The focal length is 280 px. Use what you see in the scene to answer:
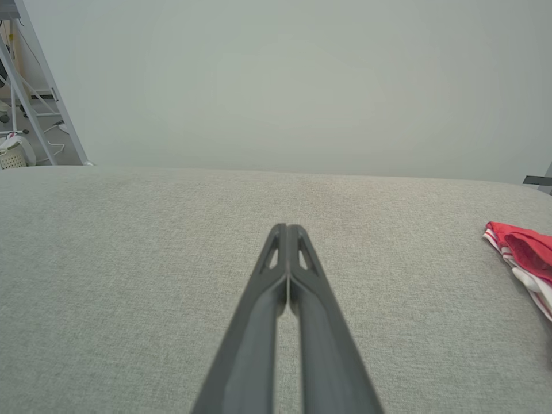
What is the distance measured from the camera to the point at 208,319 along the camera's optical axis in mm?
226

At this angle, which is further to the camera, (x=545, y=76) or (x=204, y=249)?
(x=545, y=76)

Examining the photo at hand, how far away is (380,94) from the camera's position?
504mm

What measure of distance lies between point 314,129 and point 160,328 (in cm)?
44.8

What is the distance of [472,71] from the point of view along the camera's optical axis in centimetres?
46.8

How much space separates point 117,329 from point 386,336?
0.209 meters

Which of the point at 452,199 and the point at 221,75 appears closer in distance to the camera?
the point at 452,199

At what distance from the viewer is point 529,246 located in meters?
0.247

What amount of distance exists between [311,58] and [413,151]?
26.5 cm

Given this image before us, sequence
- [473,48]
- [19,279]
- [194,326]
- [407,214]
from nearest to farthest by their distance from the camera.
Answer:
[194,326], [19,279], [407,214], [473,48]

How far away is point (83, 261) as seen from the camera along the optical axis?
28.5 cm

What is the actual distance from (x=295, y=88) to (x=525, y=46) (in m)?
0.383

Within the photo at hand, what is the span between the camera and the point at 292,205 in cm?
35.8

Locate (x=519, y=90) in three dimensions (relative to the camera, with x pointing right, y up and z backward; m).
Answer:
(0.427, 0.204, -0.477)

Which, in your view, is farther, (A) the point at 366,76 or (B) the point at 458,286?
(A) the point at 366,76

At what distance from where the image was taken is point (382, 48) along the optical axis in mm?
466

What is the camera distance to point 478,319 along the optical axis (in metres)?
0.221

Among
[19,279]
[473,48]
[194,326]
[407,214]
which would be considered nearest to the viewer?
[194,326]

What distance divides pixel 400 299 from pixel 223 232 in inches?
7.35

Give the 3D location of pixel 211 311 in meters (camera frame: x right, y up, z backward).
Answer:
(-0.053, -0.086, -0.232)

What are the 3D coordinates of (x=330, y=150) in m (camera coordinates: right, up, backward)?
(0.111, 0.114, -0.573)

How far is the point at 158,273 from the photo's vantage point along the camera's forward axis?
267mm

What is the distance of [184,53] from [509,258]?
1.881ft
